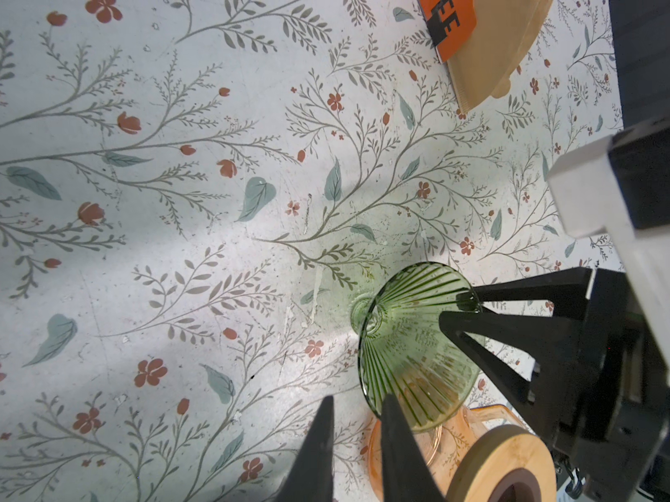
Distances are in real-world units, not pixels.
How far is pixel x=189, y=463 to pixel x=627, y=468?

23.4 centimetres

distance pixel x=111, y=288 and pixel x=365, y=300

Best guess: 17.0 centimetres.

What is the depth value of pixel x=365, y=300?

I'd estimate 23.9 centimetres.

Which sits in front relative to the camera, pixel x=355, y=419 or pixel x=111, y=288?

Closer: pixel x=111, y=288

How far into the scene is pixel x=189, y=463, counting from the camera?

That's 19.3 centimetres.

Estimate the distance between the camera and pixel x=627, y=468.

Looks like 10.2 centimetres.

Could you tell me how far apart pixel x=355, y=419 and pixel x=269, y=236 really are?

Close to 16.0 centimetres.

